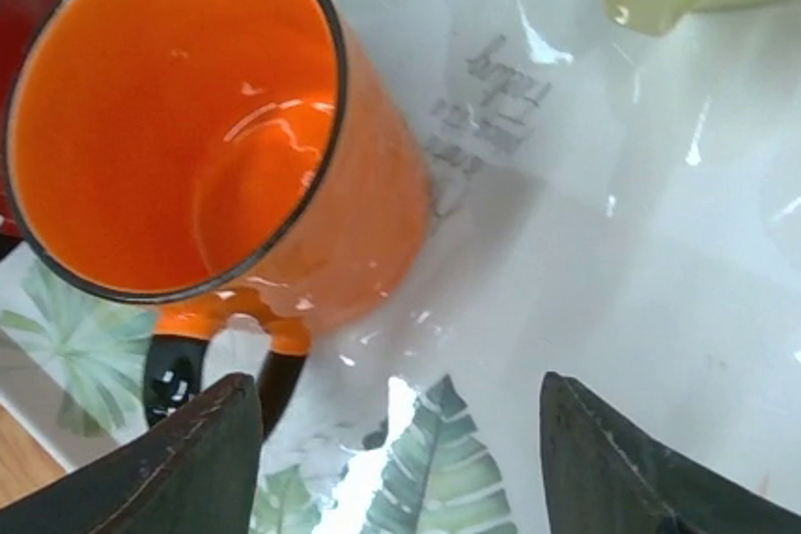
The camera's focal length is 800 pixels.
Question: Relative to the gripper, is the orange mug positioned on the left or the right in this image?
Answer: left

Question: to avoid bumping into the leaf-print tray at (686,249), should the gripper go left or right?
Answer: left

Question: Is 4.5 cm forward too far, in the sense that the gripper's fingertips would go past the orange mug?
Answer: no

